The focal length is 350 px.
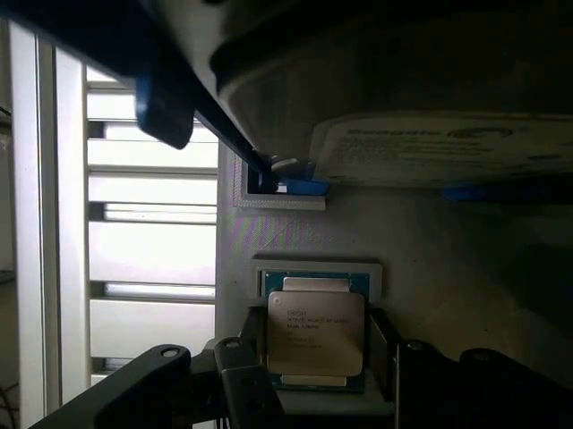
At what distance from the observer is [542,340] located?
0.161 meters

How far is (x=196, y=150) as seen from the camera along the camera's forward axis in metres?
0.169

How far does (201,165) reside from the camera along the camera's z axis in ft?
0.555

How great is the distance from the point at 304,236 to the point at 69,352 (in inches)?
5.36

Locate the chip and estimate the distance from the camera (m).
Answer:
(315,332), 0.152 m

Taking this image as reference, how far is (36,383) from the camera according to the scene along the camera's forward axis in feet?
0.586

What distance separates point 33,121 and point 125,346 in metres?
0.121

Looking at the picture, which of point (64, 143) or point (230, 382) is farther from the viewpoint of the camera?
point (64, 143)

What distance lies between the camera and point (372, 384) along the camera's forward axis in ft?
0.516

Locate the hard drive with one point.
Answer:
[422, 99]

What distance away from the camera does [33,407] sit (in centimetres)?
17.9

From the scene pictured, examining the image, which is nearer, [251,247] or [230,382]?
[230,382]

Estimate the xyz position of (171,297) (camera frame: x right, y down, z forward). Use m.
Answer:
(-0.058, 0.040, 0.177)

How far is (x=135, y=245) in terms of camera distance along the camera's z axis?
0.175 meters

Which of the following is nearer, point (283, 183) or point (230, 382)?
point (230, 382)

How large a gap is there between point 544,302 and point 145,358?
17.0cm

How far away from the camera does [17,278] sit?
0.176 m

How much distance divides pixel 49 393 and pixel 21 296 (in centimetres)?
5.3

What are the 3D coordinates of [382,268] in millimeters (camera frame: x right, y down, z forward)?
(45, 23, 163)
